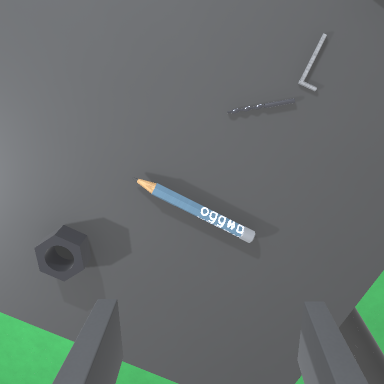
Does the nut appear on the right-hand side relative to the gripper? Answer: No.
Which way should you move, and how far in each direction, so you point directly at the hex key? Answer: Shift it 2.8 inches to the right and 3.1 inches up.
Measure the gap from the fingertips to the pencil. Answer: That's about 7.2 inches.
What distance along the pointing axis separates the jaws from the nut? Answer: 7.0 inches ahead.
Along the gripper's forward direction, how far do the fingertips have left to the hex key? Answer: About 7.4 inches, forward only.
